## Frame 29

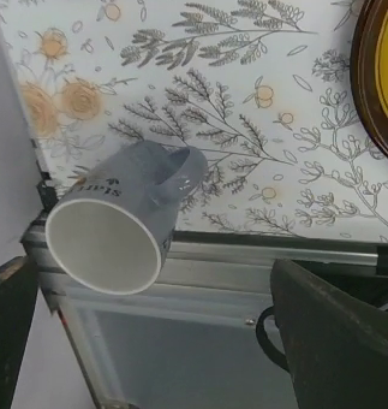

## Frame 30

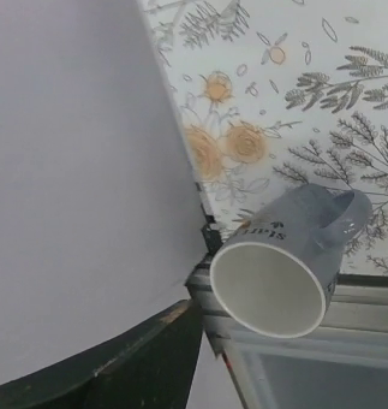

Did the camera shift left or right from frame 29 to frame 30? left
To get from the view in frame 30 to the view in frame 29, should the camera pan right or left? right
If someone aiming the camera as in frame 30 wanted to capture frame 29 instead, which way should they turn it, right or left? right
